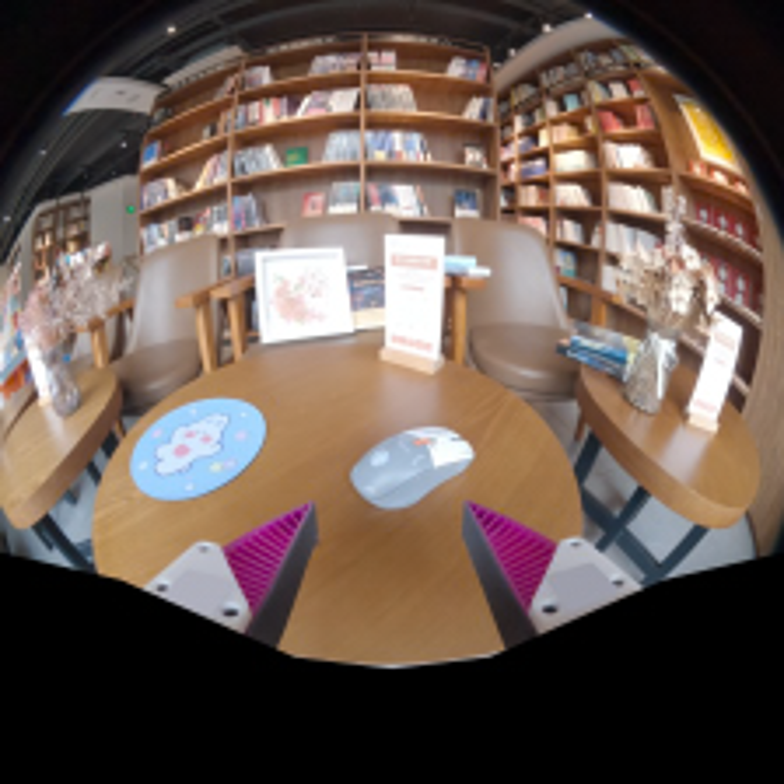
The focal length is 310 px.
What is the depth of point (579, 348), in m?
0.553
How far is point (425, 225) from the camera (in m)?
1.916
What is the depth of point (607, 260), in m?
1.840
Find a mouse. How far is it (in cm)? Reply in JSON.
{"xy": [397, 470], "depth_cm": 26.8}
